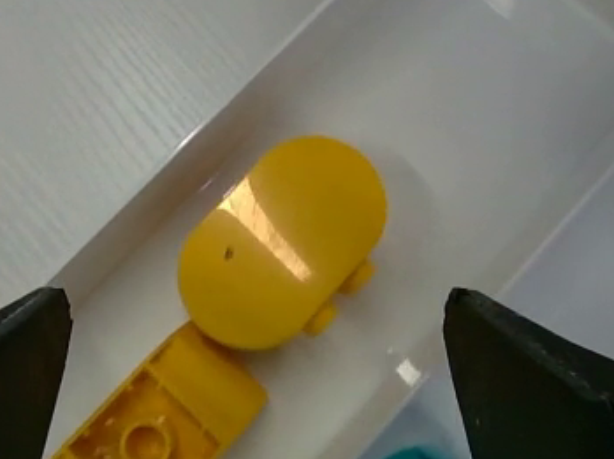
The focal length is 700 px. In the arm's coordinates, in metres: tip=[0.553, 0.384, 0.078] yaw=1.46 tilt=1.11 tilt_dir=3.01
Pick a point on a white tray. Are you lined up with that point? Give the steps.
White tray: at (514, 34)
Spot straight below the gripper: (250, 316)
Gap right in the picture ≈ 0.087 m
Gap up in the picture ≈ 0.094 m
Picture right, in the arm's axes = (cos(yaw), sin(yaw)) = (cos(1.46), sin(1.46)) = (0.111, 0.994)
Picture up, in the arm's axes = (-sin(yaw), cos(yaw)) = (-0.994, 0.111)
Move = gap right × picture right + gap up × picture up = 0.087 × (0.111, 0.994) + 0.094 × (-0.994, 0.111) = (-0.084, 0.097) m
New position = tip + move = (0.553, 0.384) + (-0.084, 0.097) = (0.469, 0.481) m
Distance to move = √((-0.084)² + 0.097²) = 0.128 m
Lined up (within 0.02 m)? 0.128 ≥ 0.02, so no
